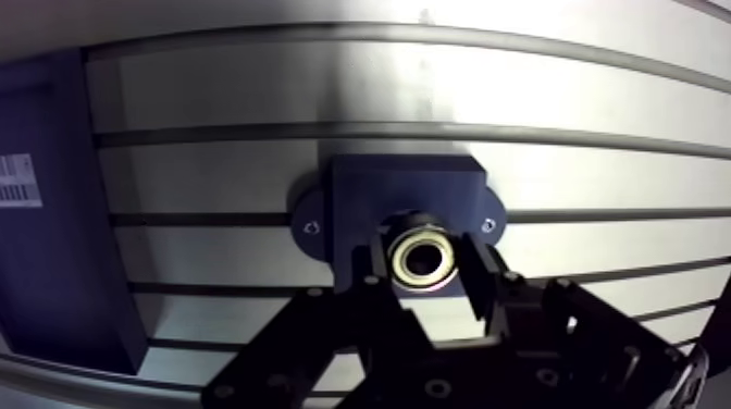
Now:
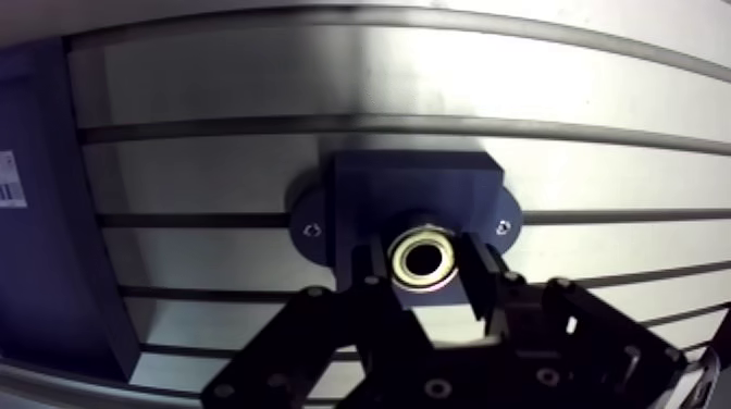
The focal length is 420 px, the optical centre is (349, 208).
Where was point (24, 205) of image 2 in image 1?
[40, 204]
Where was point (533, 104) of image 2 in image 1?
[514, 111]
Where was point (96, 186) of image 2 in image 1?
[109, 187]
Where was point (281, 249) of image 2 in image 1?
[283, 246]
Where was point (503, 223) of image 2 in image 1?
[488, 221]
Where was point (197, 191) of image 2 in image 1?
[205, 192]
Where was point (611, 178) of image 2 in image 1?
[591, 179]
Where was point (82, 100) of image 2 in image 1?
[98, 107]
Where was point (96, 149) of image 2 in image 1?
[110, 153]
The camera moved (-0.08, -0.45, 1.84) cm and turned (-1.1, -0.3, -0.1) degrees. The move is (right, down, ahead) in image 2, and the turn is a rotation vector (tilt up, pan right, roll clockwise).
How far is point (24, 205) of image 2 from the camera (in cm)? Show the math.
In image 1: (40, 204)
Lens distortion: too large to triangulate
Depth ~ 19.3 cm
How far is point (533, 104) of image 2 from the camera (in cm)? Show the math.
In image 1: (514, 111)
Lens distortion: too large to triangulate
Depth ~ 18.5 cm
